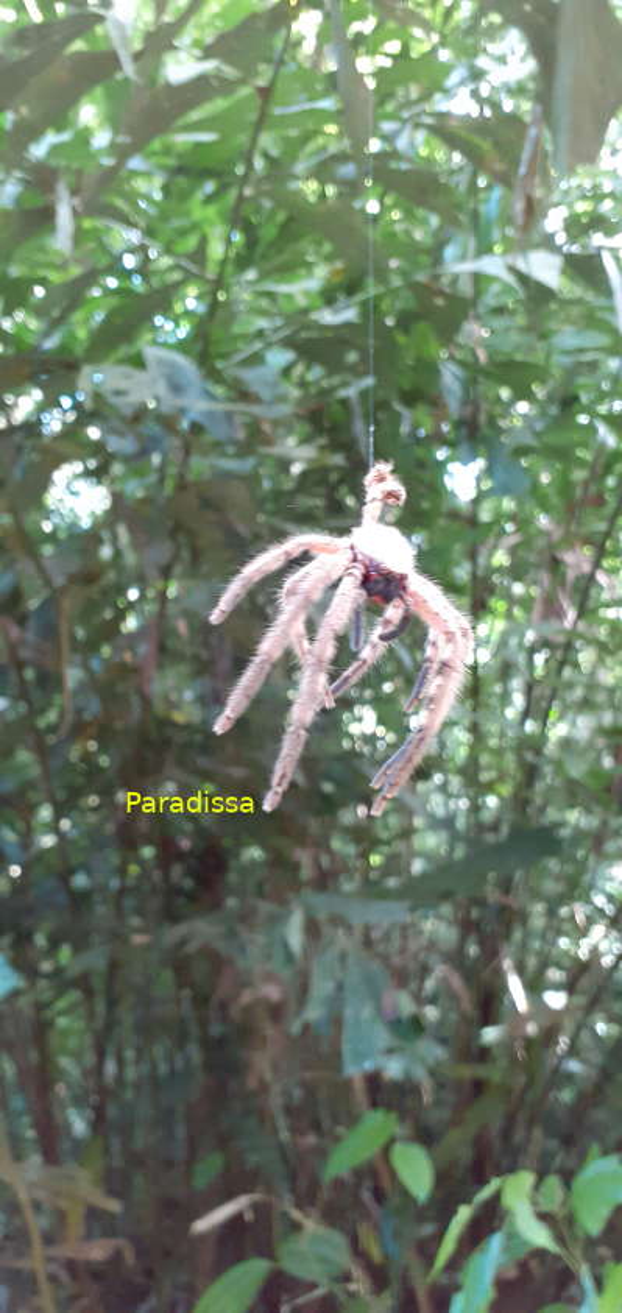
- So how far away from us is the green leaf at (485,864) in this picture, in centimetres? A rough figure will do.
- 207 cm
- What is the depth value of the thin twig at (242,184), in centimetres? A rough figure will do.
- 178 cm
